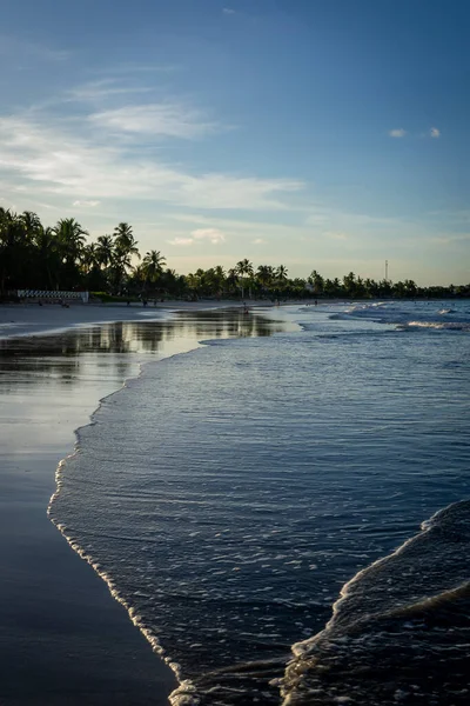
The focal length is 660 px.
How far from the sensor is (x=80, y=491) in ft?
19.3

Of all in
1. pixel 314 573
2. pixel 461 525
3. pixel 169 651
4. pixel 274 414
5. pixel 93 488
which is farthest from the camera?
pixel 274 414

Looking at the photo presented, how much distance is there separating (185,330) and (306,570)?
3305 centimetres

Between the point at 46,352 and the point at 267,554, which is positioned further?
the point at 46,352

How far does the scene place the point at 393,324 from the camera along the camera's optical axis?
174 ft

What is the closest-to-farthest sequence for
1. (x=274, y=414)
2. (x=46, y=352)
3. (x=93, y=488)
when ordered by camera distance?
(x=93, y=488) < (x=274, y=414) < (x=46, y=352)

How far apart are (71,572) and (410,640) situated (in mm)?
2065

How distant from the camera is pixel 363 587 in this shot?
3.97m

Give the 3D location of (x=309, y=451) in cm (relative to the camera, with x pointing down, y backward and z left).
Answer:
(112, -755, -85)

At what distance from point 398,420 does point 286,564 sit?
18.2ft

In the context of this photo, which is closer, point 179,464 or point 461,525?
point 461,525

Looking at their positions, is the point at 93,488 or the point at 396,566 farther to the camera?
the point at 93,488

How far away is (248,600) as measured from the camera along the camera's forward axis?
3.81 m

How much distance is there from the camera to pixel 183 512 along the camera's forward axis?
5.33 meters

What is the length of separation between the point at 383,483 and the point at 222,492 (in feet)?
5.06

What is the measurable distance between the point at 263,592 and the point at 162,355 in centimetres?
1634

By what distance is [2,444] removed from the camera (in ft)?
25.1

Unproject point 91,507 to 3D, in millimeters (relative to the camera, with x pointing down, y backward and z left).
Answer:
(1264, -5430, 1178)

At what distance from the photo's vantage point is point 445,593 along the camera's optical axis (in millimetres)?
3893

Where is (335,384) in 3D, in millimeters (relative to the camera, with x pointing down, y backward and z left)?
(639, -13625, -2063)

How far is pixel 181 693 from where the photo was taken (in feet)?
9.56

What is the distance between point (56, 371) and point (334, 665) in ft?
41.7

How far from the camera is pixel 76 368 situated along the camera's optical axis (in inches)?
618
